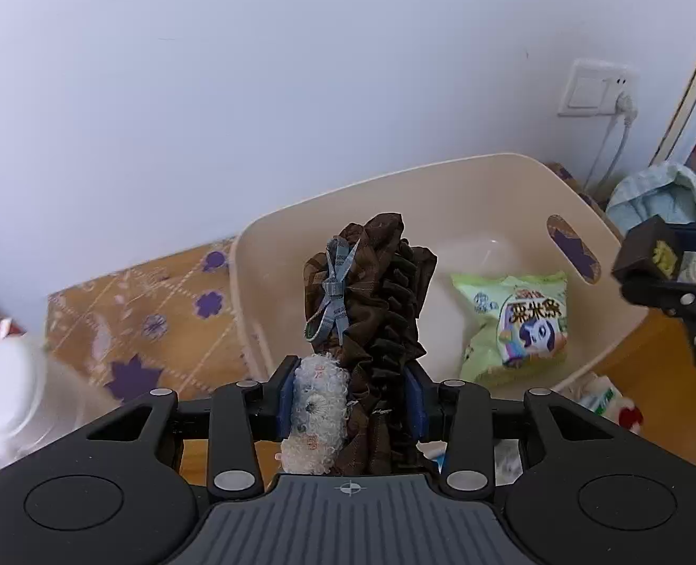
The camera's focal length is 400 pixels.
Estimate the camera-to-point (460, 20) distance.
320 mm
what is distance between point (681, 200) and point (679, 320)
268 mm
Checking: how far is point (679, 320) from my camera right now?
300 mm
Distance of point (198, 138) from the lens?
323 mm
